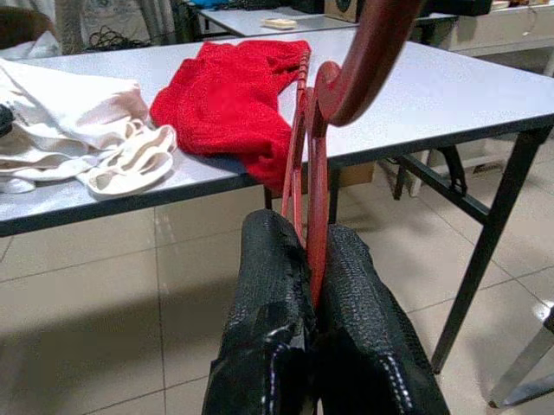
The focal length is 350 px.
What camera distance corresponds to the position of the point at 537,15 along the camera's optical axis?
3.777 feet

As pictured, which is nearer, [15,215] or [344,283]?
[344,283]

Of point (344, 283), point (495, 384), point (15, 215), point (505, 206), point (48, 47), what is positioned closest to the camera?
point (344, 283)

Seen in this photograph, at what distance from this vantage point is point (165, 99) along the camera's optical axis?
45.0cm

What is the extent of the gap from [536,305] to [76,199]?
1.191 metres

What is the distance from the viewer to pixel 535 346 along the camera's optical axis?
66.5 cm

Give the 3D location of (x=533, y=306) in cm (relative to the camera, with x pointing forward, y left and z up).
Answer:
(101.0, -72.6, -29.0)

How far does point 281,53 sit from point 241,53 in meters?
0.153

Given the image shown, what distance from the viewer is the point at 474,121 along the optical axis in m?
0.419

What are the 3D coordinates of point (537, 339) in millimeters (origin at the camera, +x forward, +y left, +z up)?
(662, -483, -251)

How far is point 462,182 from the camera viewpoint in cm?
67.7

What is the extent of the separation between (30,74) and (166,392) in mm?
773

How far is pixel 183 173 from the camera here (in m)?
0.332

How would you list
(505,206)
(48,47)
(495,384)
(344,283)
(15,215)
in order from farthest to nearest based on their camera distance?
(48,47) → (495,384) → (505,206) → (15,215) → (344,283)

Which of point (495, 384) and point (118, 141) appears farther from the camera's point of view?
point (495, 384)

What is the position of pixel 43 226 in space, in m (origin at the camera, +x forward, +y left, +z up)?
(0.291, 0.195, -0.017)

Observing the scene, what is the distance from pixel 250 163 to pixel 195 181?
56 mm

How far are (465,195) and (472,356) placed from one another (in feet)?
1.543

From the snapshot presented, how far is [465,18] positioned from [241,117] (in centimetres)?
106.2

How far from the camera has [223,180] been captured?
1.071ft

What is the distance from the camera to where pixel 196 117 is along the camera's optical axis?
0.380 m

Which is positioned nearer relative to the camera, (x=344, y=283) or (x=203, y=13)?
(x=344, y=283)

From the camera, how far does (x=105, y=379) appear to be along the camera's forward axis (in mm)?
879
